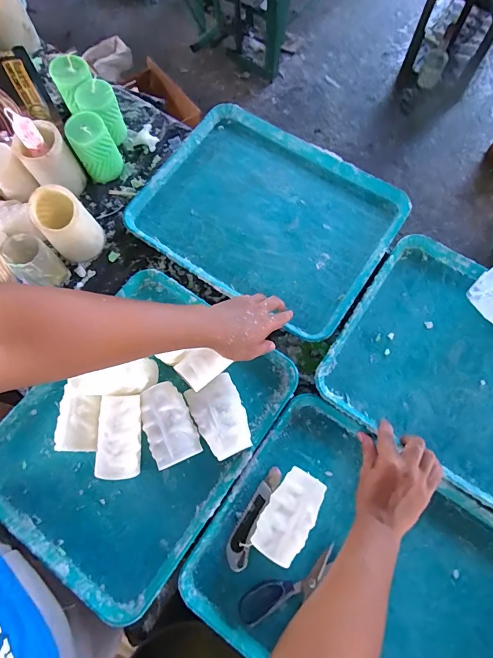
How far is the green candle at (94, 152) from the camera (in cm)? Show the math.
Edge pixels: (76, 113), (112, 181)
Actual span ≈ 14.2 cm
Span in pixels = sqrt((112 - 76)^2 + (181 - 113)^2) = 77 px
Focal length ≈ 370 px
Depth = focal length * actual span / span in pixels = 370 * 14.2 / 77 = 68.2 cm
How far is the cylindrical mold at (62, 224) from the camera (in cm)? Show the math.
Edge pixels: (36, 189), (95, 258)
Actual span ≈ 15.7 cm
Span in pixels = sqrt((95 - 36)^2 + (258 - 189)^2) = 91 px
Depth = focal length * actual span / span in pixels = 370 * 15.7 / 91 = 63.8 cm
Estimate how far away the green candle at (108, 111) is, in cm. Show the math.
Edge pixels: (76, 88), (127, 134)
Actual span ≈ 13.0 cm
Span in pixels = sqrt((127 - 76)^2 + (134 - 88)^2) = 69 px
Depth = focal length * actual span / span in pixels = 370 * 13.0 / 69 = 69.7 cm
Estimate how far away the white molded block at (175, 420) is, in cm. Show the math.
Edge pixels: (151, 386), (182, 461)
Actual span ≈ 12.4 cm
Span in pixels = sqrt((182 - 151)^2 + (461 - 386)^2) = 81 px
Depth = focal length * actual span / span in pixels = 370 * 12.4 / 81 = 56.6 cm
